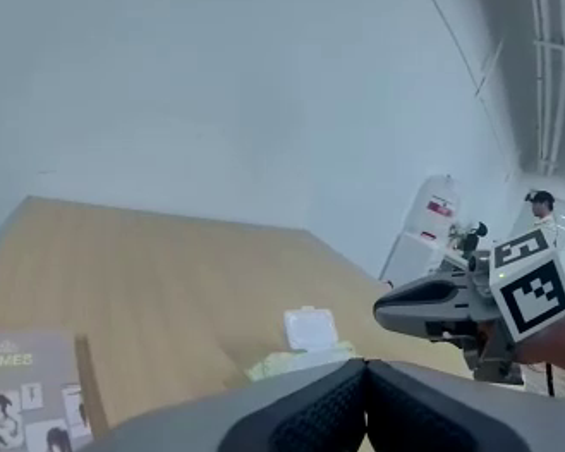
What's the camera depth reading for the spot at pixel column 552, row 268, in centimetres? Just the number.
13.0
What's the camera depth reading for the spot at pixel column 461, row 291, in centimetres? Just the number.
21.9
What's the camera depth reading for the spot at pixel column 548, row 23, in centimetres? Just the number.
93.5
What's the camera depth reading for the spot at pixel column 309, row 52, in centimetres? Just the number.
84.8
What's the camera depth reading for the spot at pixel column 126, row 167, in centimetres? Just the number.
73.2
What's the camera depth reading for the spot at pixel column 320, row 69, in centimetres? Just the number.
90.0
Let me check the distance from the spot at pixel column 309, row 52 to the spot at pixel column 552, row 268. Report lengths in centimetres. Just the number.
98.7
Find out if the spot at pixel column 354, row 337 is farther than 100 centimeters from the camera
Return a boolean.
False
